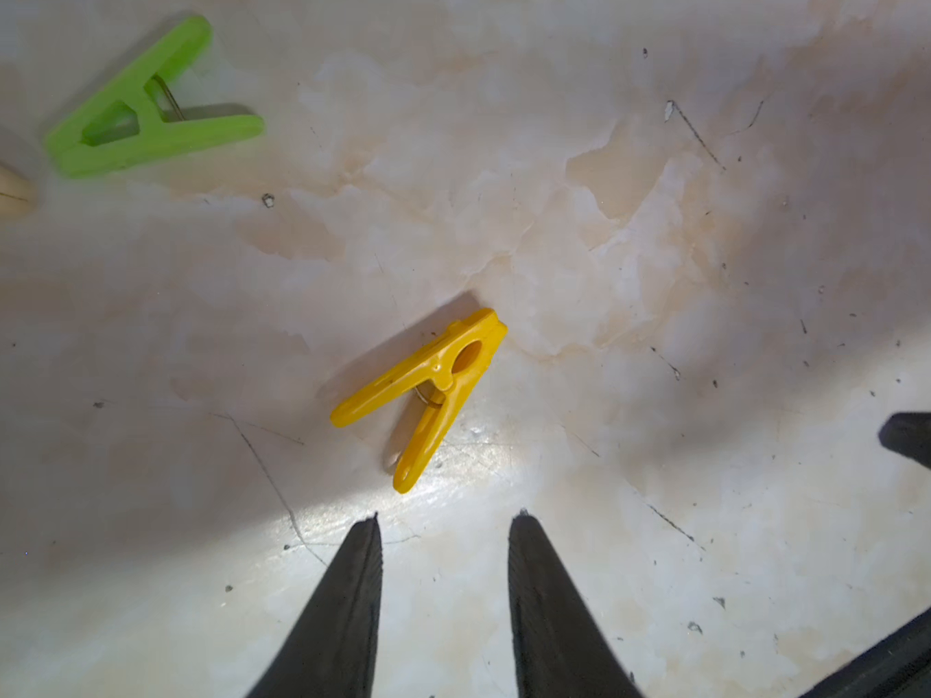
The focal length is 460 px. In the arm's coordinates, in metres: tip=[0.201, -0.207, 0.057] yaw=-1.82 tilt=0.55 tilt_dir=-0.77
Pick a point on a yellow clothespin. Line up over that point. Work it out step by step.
Yellow clothespin: at (428, 394)
Spot straight below the gripper: (396, 479)
Error right in the picture: about 0.010 m
Error up in the picture: about 0.022 m
Picture right, in the arm's axes = (cos(yaw), sin(yaw)) = (cos(-1.82), sin(-1.82)) = (-0.247, -0.969)
Picture up, in the arm's axes = (-sin(yaw), cos(yaw)) = (0.969, -0.247)
Move = error right * picture right + error up * picture up = 0.010 * (-0.247, -0.969) + 0.022 * (0.969, -0.247) = (0.019, -0.015) m
New position = tip + move = (0.201, -0.207) + (0.019, -0.015) = (0.220, -0.222) m
Length of the move = sqrt(0.019^2 + (-0.015)^2) = 0.024 m
Already lined up (within 0.02 m)? 0.024 >= 0.02, so no
